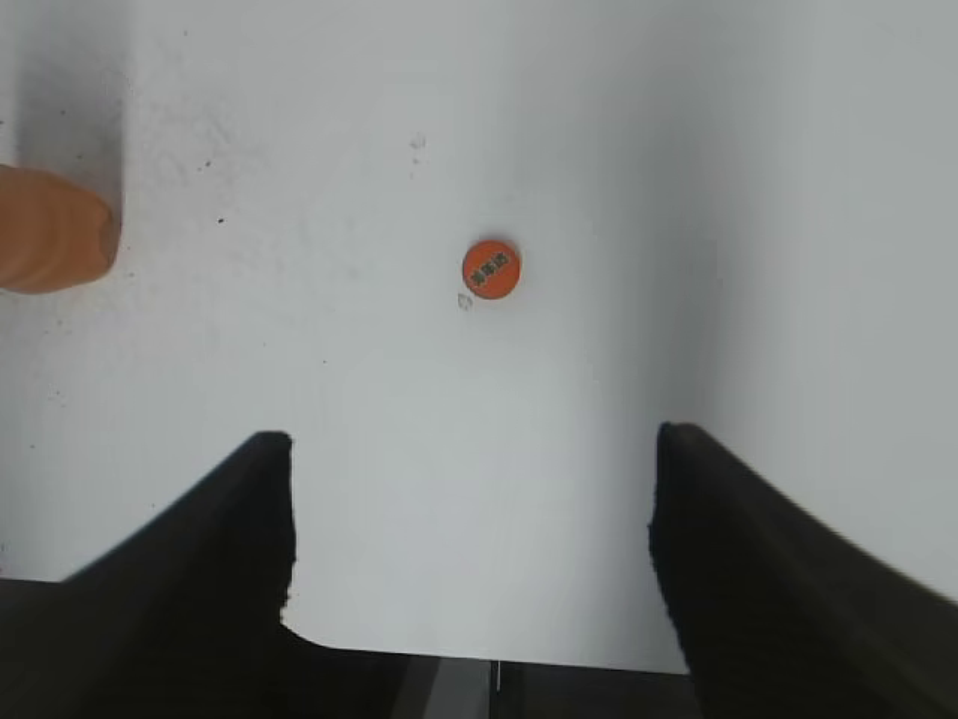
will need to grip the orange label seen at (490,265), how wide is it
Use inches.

My estimate is 1.1 inches.

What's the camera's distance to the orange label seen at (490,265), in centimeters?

About 36.3 centimeters.

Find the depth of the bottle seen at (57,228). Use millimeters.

I'd estimate 340 millimeters.

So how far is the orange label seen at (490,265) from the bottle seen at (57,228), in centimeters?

My estimate is 20.1 centimeters.

